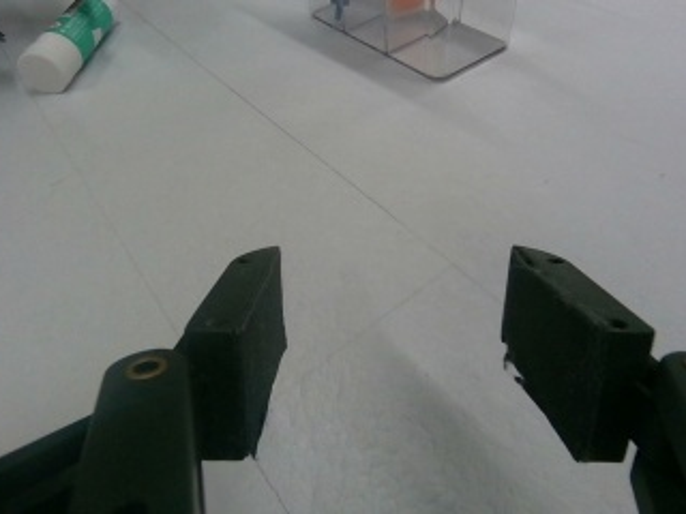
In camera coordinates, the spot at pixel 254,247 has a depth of 18.7 centimetres.
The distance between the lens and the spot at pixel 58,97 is 27.8 centimetres.
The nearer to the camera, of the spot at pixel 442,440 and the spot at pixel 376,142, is the spot at pixel 442,440.
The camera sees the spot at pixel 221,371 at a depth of 7.3 centimetres.
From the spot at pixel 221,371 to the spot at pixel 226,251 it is 11.9 centimetres.
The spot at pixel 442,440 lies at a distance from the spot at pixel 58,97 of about 28.6 centimetres.
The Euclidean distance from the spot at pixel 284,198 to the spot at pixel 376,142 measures 5.3 centimetres.
